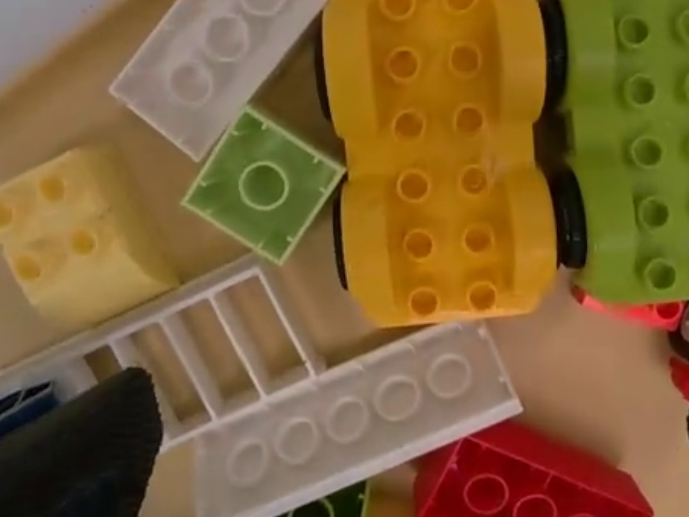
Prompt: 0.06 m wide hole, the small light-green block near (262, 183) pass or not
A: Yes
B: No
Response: A

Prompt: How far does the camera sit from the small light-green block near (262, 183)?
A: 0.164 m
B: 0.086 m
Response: A

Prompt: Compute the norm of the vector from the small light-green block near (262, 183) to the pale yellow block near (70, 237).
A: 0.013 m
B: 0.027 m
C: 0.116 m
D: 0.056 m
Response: D

